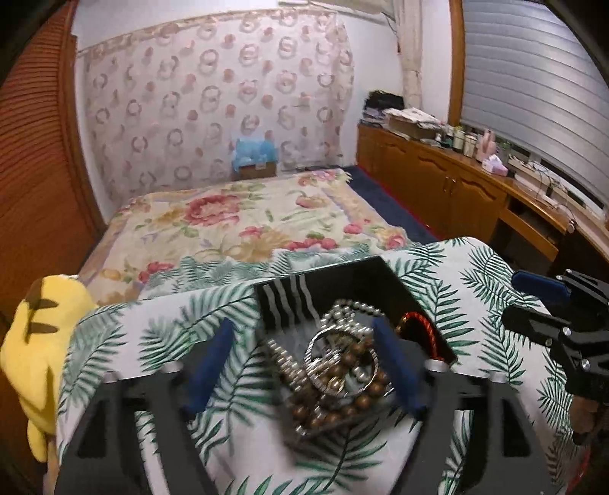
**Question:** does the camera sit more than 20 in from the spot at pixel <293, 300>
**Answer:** nope

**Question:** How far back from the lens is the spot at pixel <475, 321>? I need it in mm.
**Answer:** It's 222 mm away.

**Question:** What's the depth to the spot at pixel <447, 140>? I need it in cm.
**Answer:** About 134.9 cm from the camera.

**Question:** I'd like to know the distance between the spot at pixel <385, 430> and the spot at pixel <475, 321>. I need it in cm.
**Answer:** That's roughly 17.4 cm.

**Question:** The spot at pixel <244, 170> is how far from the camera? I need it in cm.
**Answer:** The depth is 166.3 cm.

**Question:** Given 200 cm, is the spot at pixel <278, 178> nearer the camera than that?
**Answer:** yep

